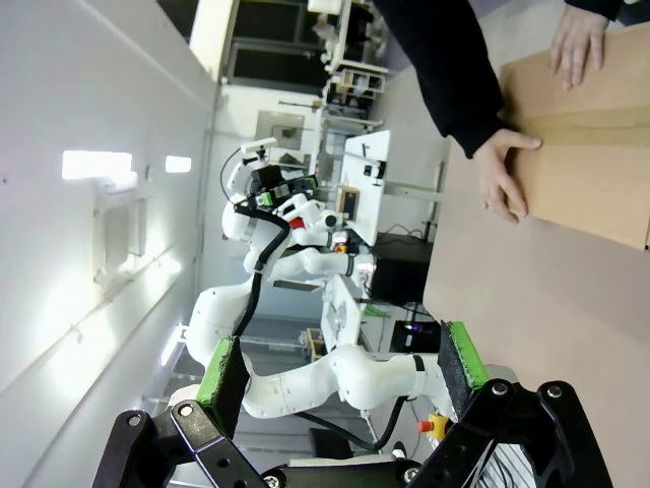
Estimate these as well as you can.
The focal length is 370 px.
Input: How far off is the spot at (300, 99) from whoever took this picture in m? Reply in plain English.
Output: The z-distance from the camera to the spot at (300, 99) is 4.75 m.
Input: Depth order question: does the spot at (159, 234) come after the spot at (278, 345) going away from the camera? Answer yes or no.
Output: no
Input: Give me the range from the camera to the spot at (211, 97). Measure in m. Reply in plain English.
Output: Looking through the camera, the spot at (211, 97) is about 4.32 m away.
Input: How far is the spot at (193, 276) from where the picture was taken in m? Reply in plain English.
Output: The depth at the spot at (193, 276) is 4.80 m.
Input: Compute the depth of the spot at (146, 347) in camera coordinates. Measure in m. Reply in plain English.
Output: The distance between the lens and the spot at (146, 347) is 3.08 m.
